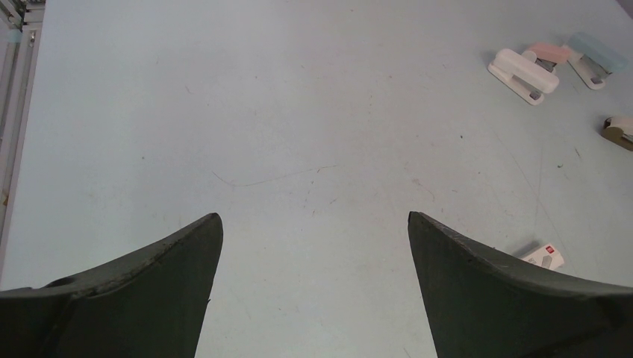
- estimated depth of the white stapler at [524, 75] (m): 0.512
- the pale blue stapler at [597, 60] distance from viewpoint (m): 0.545
- shallower of the pink stapler at [552, 54] and pixel [606, 277]: pixel [606, 277]
- pixel [110, 243] depth from viewpoint (m): 0.370
- pixel [312, 169] depth from viewpoint (m): 0.438
